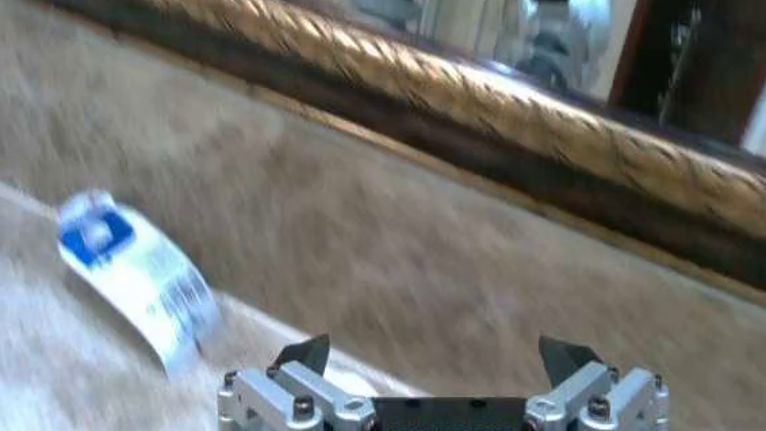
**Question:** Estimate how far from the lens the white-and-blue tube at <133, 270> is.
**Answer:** Roughly 299 mm from the viewpoint.

